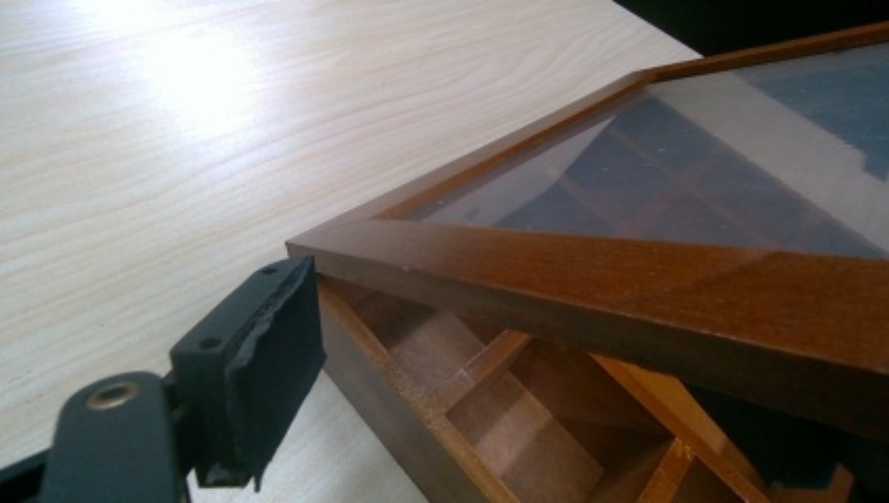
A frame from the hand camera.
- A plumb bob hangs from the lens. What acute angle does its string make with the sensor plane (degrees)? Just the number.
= 50
